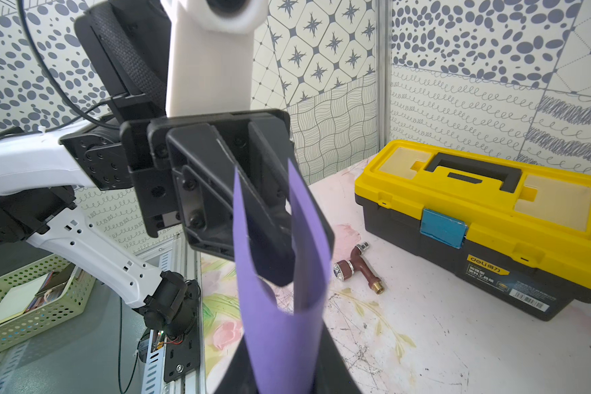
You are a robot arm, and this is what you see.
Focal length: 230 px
end effector tip to the yellow toolbox located at (x=509, y=223) distance ... 40.2 centimeters.
the small brown tap fitting located at (x=345, y=268) lateral displacement ... 13.4 centimeters right.
fingertip plane to the small brown tap fitting located at (x=345, y=268) ... 30.9 centimeters.
